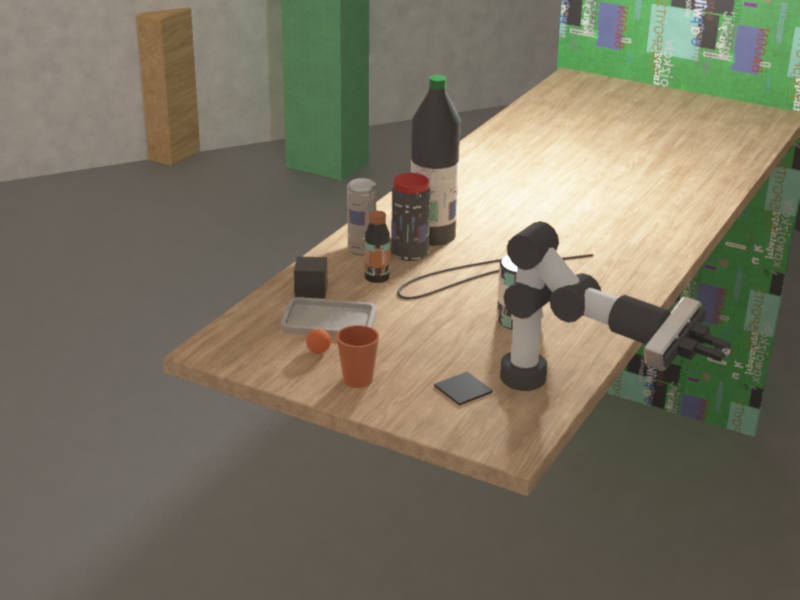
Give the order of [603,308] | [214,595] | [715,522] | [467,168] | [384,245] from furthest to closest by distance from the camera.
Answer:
[715,522] → [214,595] → [467,168] → [384,245] → [603,308]

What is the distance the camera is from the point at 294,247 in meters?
4.403

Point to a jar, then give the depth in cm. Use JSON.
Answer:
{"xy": [410, 216], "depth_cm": 227.7}

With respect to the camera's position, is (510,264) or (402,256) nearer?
(510,264)

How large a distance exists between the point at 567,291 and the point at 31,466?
1926 millimetres

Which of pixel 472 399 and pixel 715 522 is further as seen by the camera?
pixel 715 522

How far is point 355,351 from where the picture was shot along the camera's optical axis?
191.6 centimetres

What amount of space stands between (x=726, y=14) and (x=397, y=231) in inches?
46.63

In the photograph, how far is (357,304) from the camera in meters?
2.163

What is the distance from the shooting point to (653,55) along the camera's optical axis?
3143mm

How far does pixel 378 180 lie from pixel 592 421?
1.716 meters

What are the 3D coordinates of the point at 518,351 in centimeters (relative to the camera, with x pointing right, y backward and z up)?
(18.0, -194.1, -7.8)

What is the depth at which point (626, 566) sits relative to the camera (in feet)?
9.829

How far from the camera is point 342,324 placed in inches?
83.42

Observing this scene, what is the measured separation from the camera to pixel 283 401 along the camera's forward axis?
1.935 metres

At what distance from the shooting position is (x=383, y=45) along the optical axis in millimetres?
5256

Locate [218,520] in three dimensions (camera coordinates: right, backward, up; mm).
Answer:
(-442, -3118, -537)

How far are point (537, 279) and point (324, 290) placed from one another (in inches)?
17.99
